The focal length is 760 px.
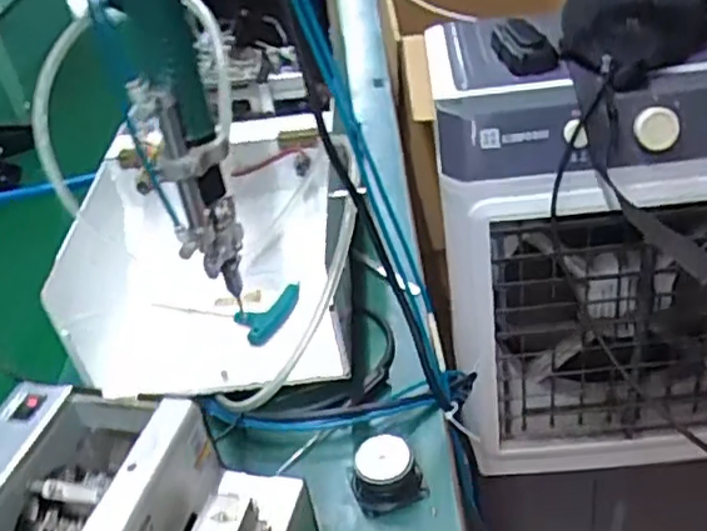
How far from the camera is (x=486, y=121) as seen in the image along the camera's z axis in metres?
0.74

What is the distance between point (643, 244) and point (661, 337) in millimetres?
152

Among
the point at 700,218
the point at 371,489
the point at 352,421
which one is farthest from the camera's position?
the point at 700,218

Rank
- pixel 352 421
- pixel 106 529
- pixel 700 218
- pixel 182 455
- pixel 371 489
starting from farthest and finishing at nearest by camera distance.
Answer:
pixel 700 218 → pixel 352 421 → pixel 371 489 → pixel 182 455 → pixel 106 529

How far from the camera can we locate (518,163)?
74.8cm

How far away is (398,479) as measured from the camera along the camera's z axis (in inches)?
21.15

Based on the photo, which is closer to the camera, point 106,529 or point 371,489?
point 106,529

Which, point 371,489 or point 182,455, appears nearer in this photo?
point 182,455

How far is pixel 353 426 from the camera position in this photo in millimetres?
604

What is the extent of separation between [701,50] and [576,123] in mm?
157

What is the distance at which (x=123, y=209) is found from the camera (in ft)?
2.37

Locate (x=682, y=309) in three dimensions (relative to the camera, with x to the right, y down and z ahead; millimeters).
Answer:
(373, 49, 842)

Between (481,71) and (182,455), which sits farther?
(481,71)

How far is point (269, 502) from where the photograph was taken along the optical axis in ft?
1.54

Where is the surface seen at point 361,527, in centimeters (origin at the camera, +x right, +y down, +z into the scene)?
(0.5, 18.8, 53.9)

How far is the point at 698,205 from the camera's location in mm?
740

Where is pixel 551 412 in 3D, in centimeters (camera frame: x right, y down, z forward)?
(25.0, 18.6, 94.3)

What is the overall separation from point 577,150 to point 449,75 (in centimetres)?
16.5

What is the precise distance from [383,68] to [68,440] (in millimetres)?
790

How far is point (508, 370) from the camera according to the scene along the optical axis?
0.90 metres

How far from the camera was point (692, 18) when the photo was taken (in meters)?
0.75

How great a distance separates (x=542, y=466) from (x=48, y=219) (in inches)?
26.54

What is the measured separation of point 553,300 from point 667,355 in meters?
0.17
